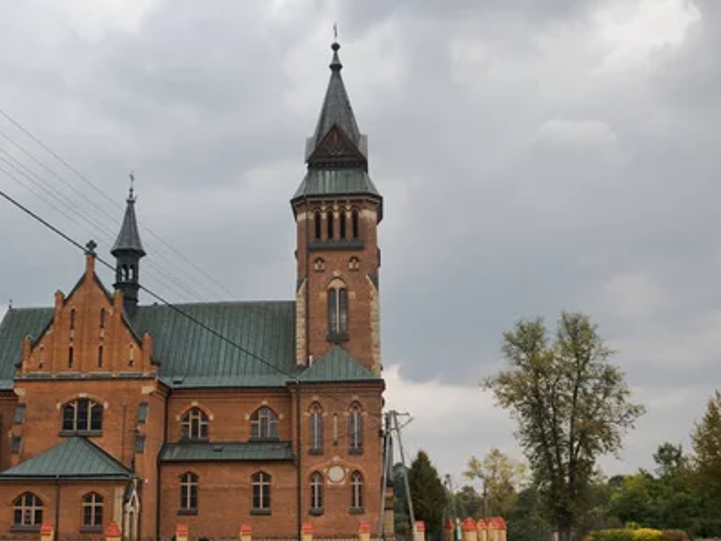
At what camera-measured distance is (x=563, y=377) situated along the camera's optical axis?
195ft

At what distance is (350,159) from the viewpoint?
56.0 metres

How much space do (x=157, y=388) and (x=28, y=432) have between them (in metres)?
7.03

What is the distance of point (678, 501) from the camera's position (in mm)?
69763

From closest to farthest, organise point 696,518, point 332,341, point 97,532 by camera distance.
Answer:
point 97,532 < point 332,341 < point 696,518

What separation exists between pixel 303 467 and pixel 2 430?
56.7 feet

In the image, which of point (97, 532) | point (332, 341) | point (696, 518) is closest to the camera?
point (97, 532)

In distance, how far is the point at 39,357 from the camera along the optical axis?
50499 mm

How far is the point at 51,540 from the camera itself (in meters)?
43.6

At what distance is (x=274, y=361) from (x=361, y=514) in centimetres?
1048

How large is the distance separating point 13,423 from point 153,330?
31.6 feet

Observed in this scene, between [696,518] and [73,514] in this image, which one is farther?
[696,518]

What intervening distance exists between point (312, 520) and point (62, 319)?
17091 millimetres

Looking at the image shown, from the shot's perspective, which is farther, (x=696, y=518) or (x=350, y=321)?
(x=696, y=518)

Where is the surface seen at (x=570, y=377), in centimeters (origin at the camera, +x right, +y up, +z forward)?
(1298, -665, 5933)

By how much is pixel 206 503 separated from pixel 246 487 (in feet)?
7.58

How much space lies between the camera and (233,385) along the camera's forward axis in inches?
2084

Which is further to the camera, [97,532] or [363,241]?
[363,241]

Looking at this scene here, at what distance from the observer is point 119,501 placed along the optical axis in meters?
45.7

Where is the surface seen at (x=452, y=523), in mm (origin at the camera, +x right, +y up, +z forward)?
(5143, -14190, 53413)

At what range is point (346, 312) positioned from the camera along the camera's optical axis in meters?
53.8

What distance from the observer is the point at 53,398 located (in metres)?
49.8

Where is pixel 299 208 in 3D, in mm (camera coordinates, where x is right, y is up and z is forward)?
(-3579, 3618, 55680)
